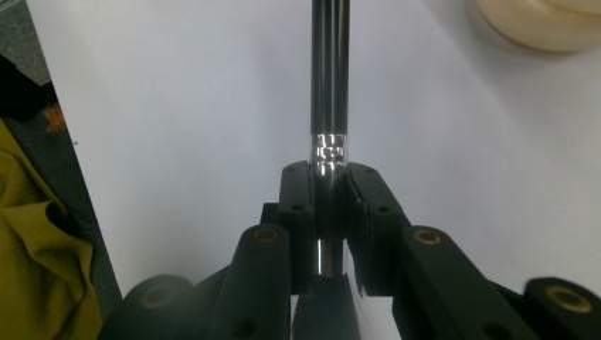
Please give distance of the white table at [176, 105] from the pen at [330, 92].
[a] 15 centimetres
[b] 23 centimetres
a
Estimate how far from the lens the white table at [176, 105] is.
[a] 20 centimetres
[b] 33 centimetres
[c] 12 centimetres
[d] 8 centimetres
a
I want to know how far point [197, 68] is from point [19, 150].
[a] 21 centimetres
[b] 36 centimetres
a
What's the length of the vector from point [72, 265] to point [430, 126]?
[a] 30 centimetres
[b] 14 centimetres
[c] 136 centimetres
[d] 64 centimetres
a
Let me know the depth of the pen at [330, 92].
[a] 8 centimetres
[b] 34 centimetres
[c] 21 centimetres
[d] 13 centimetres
a
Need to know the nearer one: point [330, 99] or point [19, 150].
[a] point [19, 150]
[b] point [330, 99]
b
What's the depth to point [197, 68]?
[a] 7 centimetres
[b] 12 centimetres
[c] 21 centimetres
c
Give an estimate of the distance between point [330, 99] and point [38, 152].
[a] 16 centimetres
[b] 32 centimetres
b
